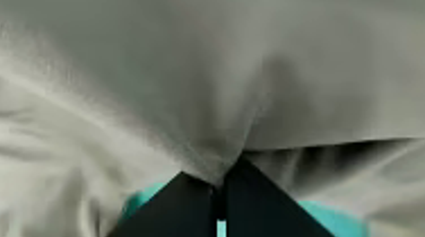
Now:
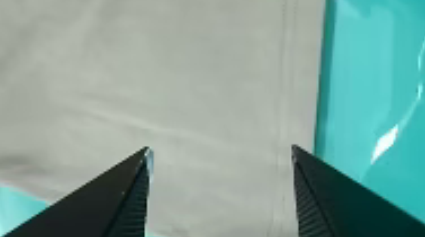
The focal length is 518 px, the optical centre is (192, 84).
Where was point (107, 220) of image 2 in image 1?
on the gripper
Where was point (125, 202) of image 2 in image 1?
on the gripper
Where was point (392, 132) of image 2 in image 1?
out of view
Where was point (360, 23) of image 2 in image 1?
out of view
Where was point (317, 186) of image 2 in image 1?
on the gripper
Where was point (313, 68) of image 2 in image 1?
out of view
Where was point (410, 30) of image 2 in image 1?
out of view
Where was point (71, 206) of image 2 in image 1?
on the gripper
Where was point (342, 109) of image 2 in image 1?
out of view
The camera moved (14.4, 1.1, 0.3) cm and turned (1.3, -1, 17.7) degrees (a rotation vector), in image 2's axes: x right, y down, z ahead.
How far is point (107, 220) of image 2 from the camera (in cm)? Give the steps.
In image 1: it moves with the camera, so can't triangulate
Estimated depth ≈ 12.3 cm
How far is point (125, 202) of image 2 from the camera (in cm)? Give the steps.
In image 1: it moves with the camera, so can't triangulate
Estimated depth ≈ 13.6 cm
